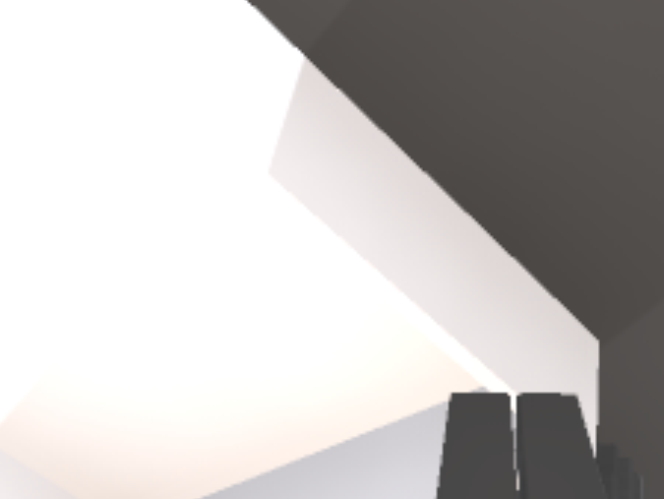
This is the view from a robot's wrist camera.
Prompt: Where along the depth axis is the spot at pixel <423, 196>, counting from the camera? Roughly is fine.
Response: 18 cm

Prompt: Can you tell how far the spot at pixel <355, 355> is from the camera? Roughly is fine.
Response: 22 cm

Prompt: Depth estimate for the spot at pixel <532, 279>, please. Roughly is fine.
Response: 20 cm

